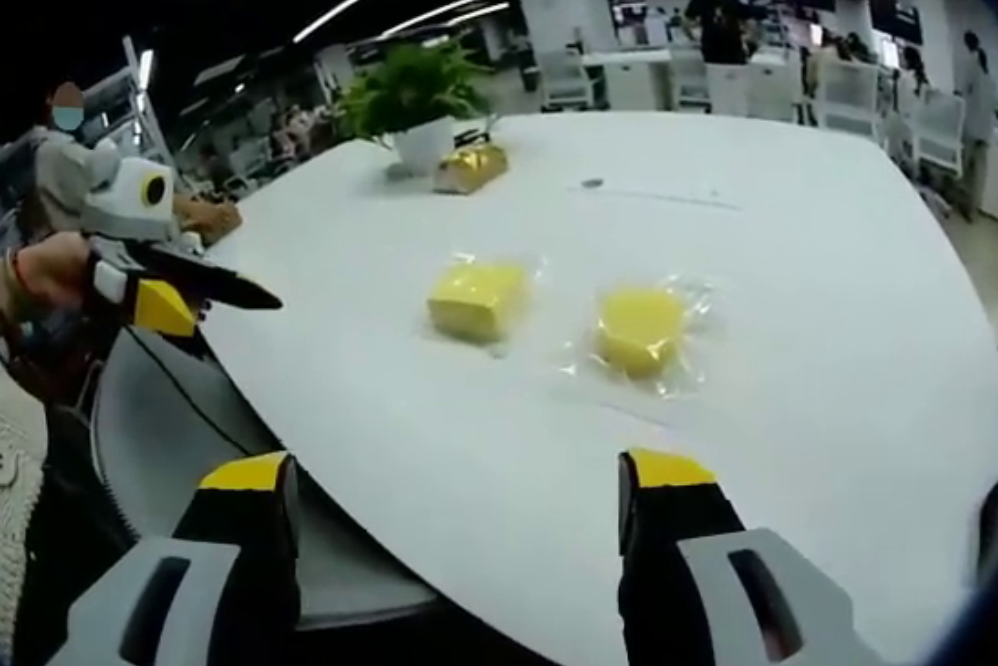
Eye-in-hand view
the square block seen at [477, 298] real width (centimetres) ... 9.8
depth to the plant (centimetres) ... 78.0
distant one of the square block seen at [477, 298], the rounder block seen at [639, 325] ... square block
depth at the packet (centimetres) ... 73.1
